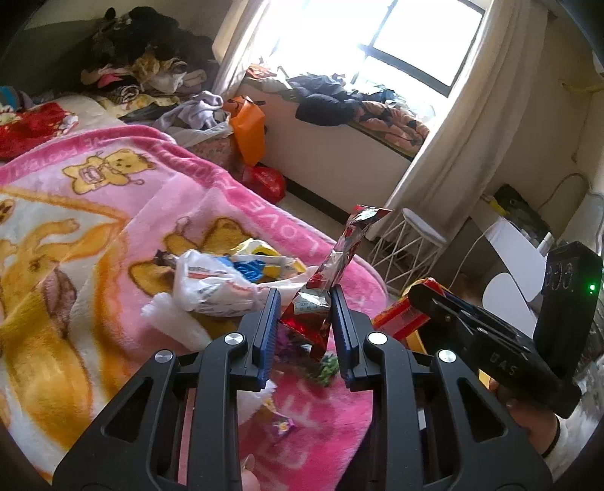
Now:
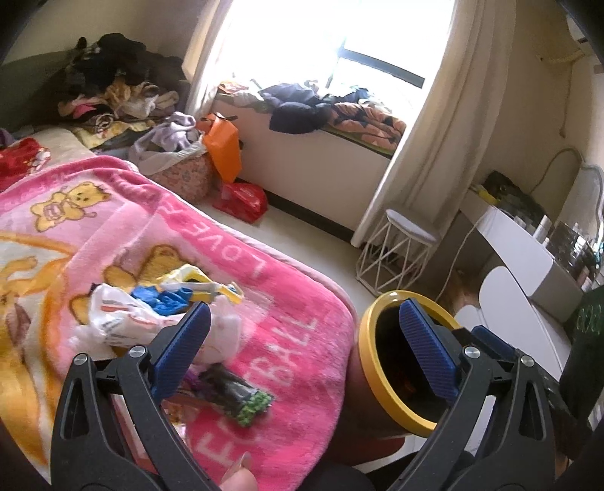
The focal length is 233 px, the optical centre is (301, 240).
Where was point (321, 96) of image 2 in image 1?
[349, 92]
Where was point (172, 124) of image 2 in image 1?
[201, 102]
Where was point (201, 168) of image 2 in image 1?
[226, 149]
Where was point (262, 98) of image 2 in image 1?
[291, 87]
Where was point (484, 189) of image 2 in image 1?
[494, 200]
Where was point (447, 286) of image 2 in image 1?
[453, 287]
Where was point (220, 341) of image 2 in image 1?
hidden
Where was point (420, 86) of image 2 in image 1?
[445, 94]
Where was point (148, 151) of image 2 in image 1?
[173, 127]
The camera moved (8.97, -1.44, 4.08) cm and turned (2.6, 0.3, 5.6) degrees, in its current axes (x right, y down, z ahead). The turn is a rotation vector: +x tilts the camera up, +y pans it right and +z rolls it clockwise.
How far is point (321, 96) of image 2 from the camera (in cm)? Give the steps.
In image 1: (349, 92)
Lens distortion: too large to triangulate
Depth by eye ~ 130.9 cm
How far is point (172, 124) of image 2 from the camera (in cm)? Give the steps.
In image 1: (201, 102)
Lens distortion: too large to triangulate
Depth by eye ~ 109.9 cm
